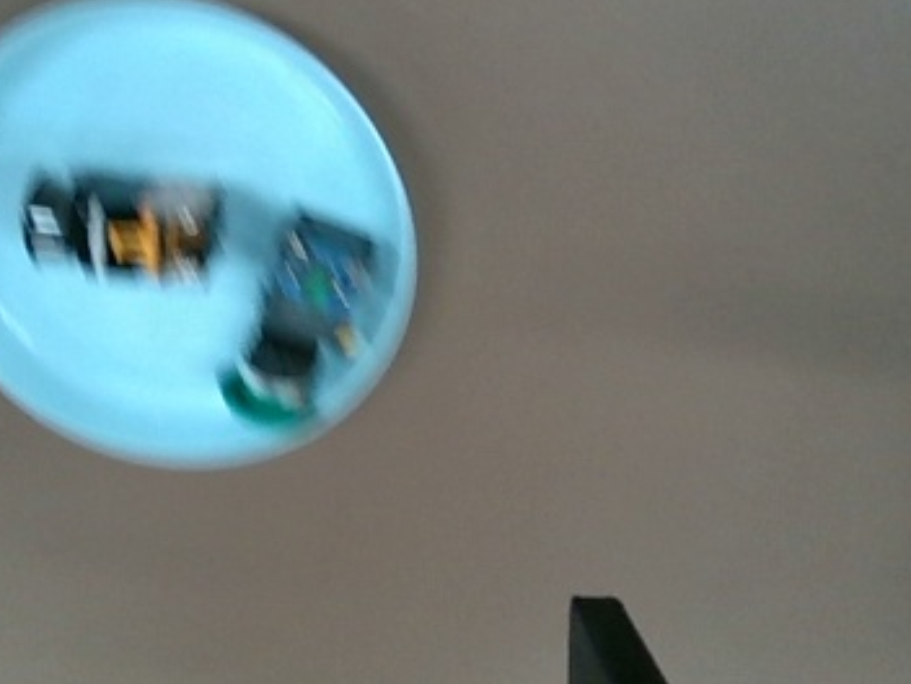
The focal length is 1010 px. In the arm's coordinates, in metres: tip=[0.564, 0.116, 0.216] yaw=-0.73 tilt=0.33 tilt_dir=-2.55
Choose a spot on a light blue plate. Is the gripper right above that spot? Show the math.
Light blue plate: pixel (130, 81)
Going straight down, the gripper lands at: (361, 170)
Offset right in the image ≈ -0.084 m
Offset up in the image ≈ 0.032 m
Image right, in the arm's axes = (cos(yaw), sin(yaw)) = (cos(-0.73), sin(-0.73)) = (0.745, -0.667)
Image up, in the arm's axes = (-sin(yaw), cos(yaw)) = (0.667, 0.745)
Move = offset right × image right + offset up × image up = -0.084 × (0.745, -0.667) + 0.032 × (0.667, 0.745) = (-0.041, 0.080) m
Target = tip + move = (0.564, 0.116) + (-0.041, 0.080) = (0.523, 0.196) m
Distance to move = √((-0.041)² + 0.080²) = 0.090 m
Lined up (within 0.02 m)? 0.090 ≥ 0.02, so no
